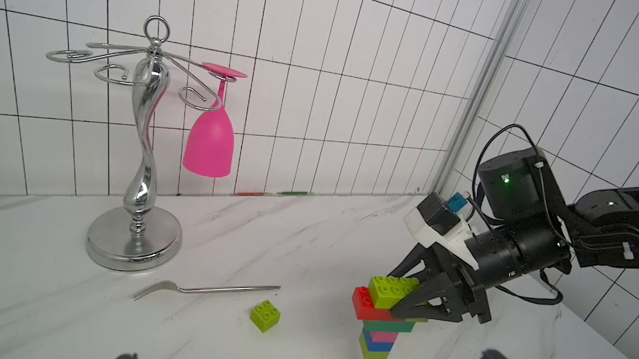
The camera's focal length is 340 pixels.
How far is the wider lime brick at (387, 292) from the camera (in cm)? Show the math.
Actual span ≈ 4.9 cm
Opposite edges: (369, 292), (410, 292)
Span in pixels = 410 − 369 = 41 px
Distance = focal length × actual span ÷ span in pixels = 340 × 4.9 ÷ 41 = 40.6 cm
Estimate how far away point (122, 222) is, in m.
0.56
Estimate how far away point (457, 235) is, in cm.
35.8
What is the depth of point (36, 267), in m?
0.47
